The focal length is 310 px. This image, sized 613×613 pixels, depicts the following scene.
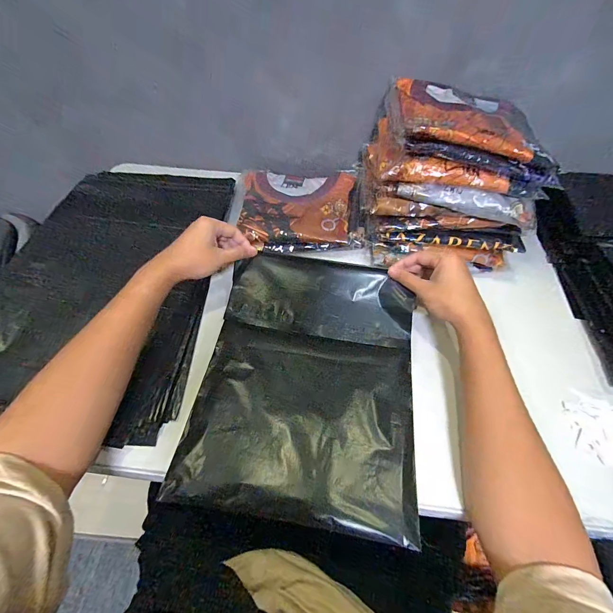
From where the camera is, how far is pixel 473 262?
52.9cm

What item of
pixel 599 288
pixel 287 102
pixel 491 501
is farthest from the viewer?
pixel 287 102

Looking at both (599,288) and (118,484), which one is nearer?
(599,288)

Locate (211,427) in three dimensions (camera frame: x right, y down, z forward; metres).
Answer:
(-0.116, 0.149, 0.380)

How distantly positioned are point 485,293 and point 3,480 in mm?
624

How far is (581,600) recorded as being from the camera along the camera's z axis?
24.3 cm

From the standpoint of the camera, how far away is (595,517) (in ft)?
1.116

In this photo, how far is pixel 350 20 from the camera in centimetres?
51.3

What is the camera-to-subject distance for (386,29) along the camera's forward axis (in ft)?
1.735

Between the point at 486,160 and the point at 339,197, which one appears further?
the point at 339,197

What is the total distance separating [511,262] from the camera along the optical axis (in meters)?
0.532

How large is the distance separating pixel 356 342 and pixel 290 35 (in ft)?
1.680

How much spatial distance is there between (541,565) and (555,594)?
0.060 ft

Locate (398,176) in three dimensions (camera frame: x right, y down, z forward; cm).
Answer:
(13.3, -18.8, 44.8)

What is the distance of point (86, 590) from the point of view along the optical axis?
855mm

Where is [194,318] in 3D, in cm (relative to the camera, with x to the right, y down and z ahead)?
(-17.1, 1.8, 47.4)

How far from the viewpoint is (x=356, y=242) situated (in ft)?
1.807

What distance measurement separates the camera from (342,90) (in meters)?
0.588

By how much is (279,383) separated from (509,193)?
420 mm

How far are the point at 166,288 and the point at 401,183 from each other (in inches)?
14.32

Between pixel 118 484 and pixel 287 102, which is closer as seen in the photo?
pixel 287 102

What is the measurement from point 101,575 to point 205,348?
0.933 m

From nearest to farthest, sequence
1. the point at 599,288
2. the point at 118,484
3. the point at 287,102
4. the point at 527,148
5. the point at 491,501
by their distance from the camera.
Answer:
1. the point at 491,501
2. the point at 527,148
3. the point at 599,288
4. the point at 287,102
5. the point at 118,484
